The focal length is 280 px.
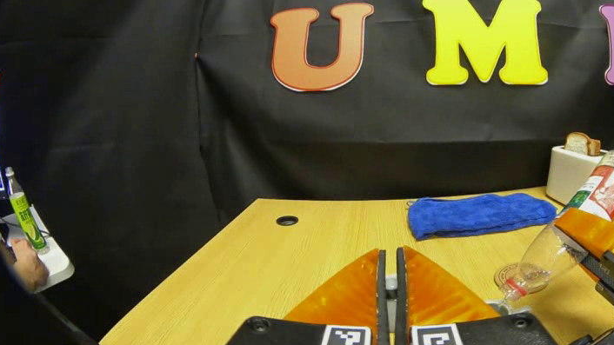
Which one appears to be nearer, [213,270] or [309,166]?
[213,270]

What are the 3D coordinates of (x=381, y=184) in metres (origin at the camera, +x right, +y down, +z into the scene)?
(0.194, 0.039, 0.716)

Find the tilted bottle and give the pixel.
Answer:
(590, 200)

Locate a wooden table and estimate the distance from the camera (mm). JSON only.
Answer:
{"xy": [257, 271], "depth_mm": 454}

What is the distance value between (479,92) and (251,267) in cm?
67.2

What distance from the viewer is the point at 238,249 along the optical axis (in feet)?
1.74

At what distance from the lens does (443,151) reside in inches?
24.59

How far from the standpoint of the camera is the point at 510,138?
549mm

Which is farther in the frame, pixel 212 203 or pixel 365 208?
pixel 212 203

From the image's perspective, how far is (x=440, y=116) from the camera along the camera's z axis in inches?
23.90

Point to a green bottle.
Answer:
(23, 208)

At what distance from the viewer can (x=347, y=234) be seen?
563 mm

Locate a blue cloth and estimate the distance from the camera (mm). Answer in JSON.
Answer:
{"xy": [477, 214], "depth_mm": 485}

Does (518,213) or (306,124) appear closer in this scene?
(518,213)

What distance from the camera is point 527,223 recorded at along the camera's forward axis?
1.399 feet

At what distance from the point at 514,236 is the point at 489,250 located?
0.08 meters

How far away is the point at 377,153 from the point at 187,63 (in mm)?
650

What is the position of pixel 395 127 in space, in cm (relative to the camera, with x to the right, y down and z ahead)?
(21.7, -12.7, 65.3)

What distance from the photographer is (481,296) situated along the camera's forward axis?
30.0 cm

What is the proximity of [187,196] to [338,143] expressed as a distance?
501 mm

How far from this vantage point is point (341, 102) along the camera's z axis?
0.69 m
